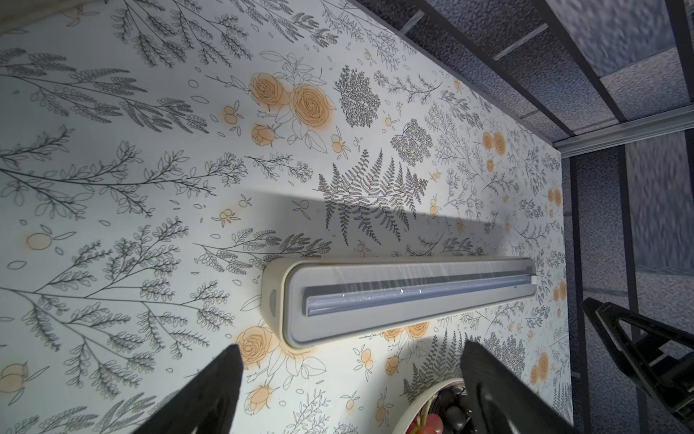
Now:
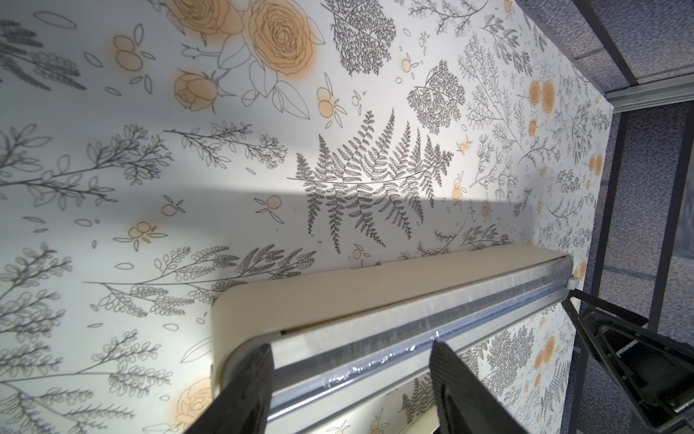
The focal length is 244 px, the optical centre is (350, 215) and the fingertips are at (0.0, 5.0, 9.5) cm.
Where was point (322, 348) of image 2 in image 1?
[344, 280]
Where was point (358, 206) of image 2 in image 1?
[360, 212]
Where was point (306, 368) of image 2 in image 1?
[331, 290]
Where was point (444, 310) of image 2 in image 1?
[425, 277]
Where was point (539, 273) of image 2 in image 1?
[503, 267]
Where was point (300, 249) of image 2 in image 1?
[320, 238]
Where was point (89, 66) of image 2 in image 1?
[211, 121]
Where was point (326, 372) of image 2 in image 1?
[346, 293]
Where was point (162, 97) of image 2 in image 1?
[245, 138]
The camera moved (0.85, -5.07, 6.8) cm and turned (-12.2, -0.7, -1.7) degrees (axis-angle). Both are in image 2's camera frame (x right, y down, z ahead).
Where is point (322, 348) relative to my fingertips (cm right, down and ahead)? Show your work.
Same point in image 1: (344, 280)
Lens distortion: small
Without the rotation = (344, 280) rotated by (12.2, 0.7, 1.7) degrees = (346, 226)
Parallax in y = 226 - 348 = -122 px
Pixels from centre = 226 - 215 = 11 px
Depth = (focal length · move down - pixels from centre · move ahead) / parallax = (244 · (-5.07) - 11 · 6.8) / (-122) = (-1237.08 - 74.8) / (-122) = -1311.88 / (-122) = 10.8 cm
Right of the camera ≈ -1.2 cm
Down from the camera ≈ 5.6 cm
From the fingertips = (right, down, depth) - fingertips = (-1.2, 5.6, 10.8) - (0.0, 5.0, 9.5) = (-1.2, 0.6, 1.3) cm
If I closed now, would that point be between the fingertips? maybe
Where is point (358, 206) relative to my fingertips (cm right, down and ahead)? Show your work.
Same point in image 1: (360, 212)
Lens distortion: small
Without the rotation = (360, 212) rotated by (12.2, 0.7, 1.7) degrees = (364, 159)
Parallax in y = 159 - 206 = -47 px
Pixels from centre = 159 - 215 = -56 px
Depth = (focal length · move down - pixels from centre · move ahead) / parallax = (244 · (-5.07) - (-56) · 6.8) / (-47) = (-1237.08 - (-380.8)) / (-47) = -856.28 / (-47) = 18.2 cm
Right of the camera = (x - centre x) · depth / focal length = (358 - 350) · 18.2 / 244 = 0.6 cm
Down from the camera = (y - centre y) · depth / focal length = (206 - 215) · 18.2 / 244 = -0.7 cm
From the fingertips = (right, down, depth) - fingertips = (0.6, -0.7, 18.2) - (0.0, 5.0, 9.5) = (0.6, -5.7, 8.7) cm
If I closed now, would that point be between the fingertips? no
